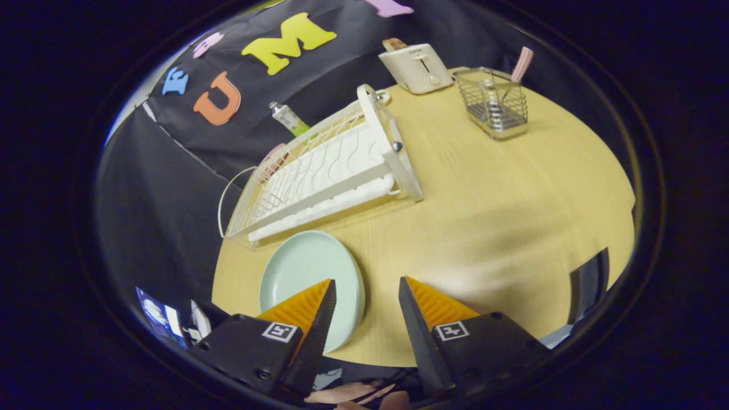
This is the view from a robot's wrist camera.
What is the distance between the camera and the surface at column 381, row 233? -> 20.2 centimetres
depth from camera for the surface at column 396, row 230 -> 19.5 centimetres
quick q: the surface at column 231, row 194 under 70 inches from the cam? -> yes
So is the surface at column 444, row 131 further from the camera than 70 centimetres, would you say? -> no
